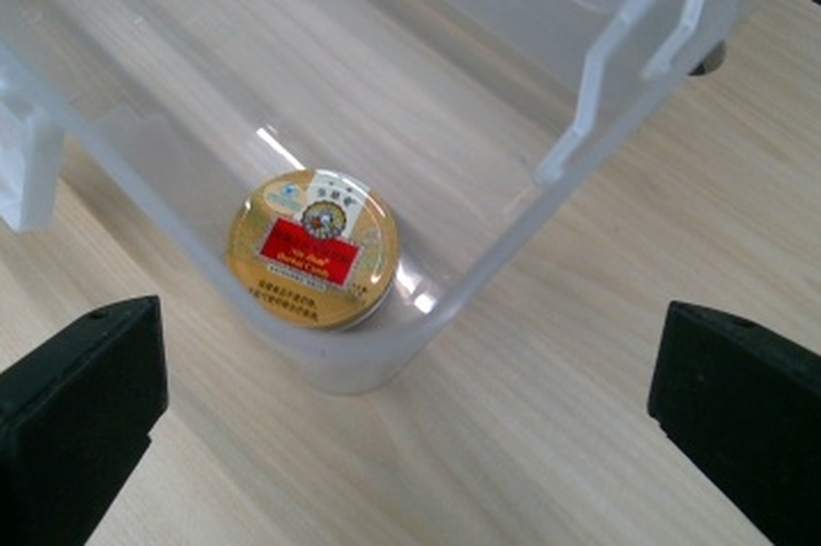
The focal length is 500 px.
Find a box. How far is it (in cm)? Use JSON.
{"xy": [464, 99], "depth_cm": 26.1}
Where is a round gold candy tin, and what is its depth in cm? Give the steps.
Position in the image: (313, 253)
Edge pixels: (251, 199), (381, 296)
Span in pixels = √((381 - 251)² + (296 - 199)²) = 162 px
Physical span ≈ 6.9 cm
Distance from the camera = focal length × physical span / span in pixels = 500 × 6.9 / 162 = 21.3 cm
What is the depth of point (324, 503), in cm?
19.2
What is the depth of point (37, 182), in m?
0.164
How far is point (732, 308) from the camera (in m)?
0.225
